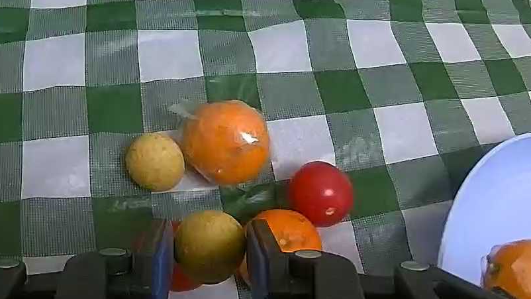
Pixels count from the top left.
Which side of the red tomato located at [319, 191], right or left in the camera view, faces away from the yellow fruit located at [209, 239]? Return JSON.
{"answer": "right"}
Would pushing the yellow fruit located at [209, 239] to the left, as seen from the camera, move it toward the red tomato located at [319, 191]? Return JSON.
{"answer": "no"}
